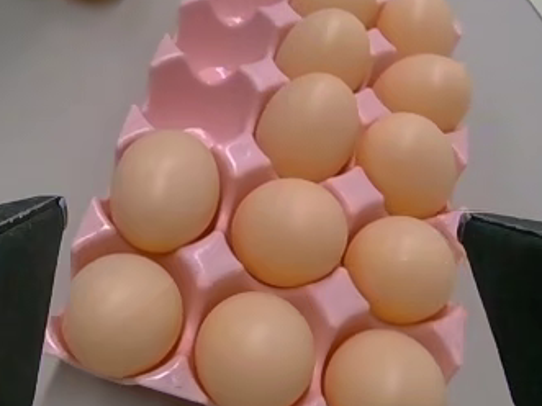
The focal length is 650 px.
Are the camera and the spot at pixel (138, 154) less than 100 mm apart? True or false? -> false
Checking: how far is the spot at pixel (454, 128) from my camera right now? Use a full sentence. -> The z-distance from the camera to the spot at pixel (454, 128) is 290 mm.
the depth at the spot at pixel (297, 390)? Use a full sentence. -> Seen from the camera, the spot at pixel (297, 390) lies at a depth of 195 mm.
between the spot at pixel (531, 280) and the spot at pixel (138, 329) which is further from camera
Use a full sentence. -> Of the spot at pixel (531, 280) and the spot at pixel (138, 329), the camera is farther from the spot at pixel (138, 329).
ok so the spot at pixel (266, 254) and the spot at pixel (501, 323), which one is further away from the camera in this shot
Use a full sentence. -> Of the spot at pixel (266, 254) and the spot at pixel (501, 323), the more remote from the camera is the spot at pixel (266, 254).
